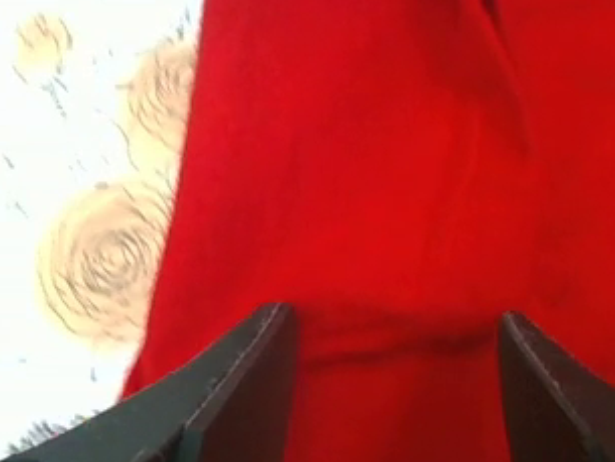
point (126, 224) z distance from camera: 18.7 centimetres
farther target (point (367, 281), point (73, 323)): point (73, 323)
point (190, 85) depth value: 19.0 centimetres
